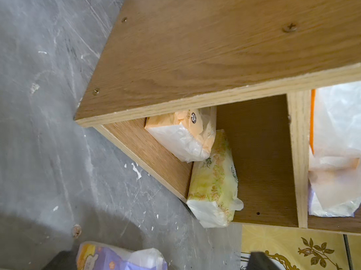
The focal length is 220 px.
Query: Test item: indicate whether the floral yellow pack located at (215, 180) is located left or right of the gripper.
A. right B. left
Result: A
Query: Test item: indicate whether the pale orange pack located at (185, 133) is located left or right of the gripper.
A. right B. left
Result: A
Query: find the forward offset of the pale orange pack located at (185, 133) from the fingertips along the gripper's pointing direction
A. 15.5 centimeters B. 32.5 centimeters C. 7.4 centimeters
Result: A
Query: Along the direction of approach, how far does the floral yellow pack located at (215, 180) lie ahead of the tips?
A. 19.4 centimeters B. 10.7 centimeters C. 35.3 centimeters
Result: A
